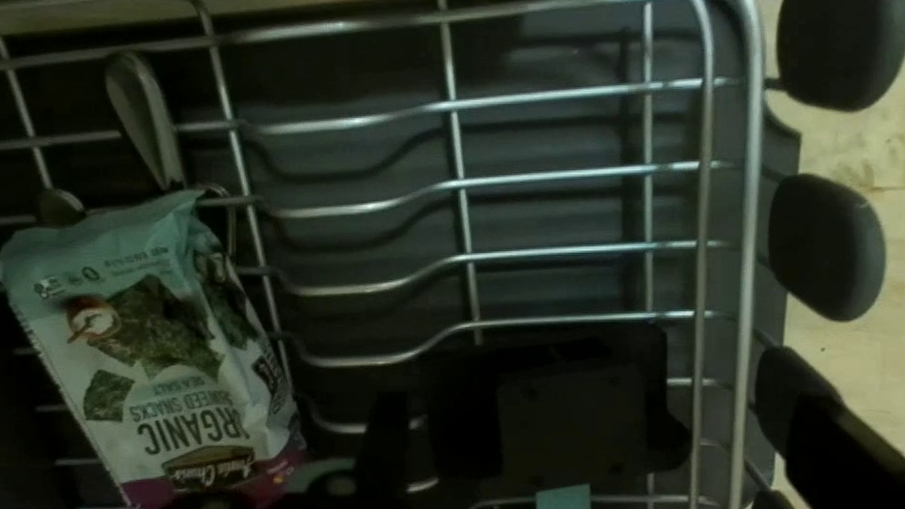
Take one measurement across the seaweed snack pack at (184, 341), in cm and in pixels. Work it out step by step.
Real size: about 8.4 cm
Edge pixels: (63, 397), (254, 310)
Size in the image = sqrt((254 - 63)^2 + (397 - 310)^2) = 210 px
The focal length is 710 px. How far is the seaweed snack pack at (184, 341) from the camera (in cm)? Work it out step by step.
Depth = focal length * real size / size in the image = 710 * 8.4 / 210 = 28.4 cm
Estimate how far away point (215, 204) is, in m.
0.294
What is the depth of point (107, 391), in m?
0.286
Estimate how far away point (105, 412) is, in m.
0.290
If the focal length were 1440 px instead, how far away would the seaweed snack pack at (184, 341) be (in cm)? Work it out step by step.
Depth = focal length * real size / size in the image = 1440 * 8.4 / 210 = 57.6 cm
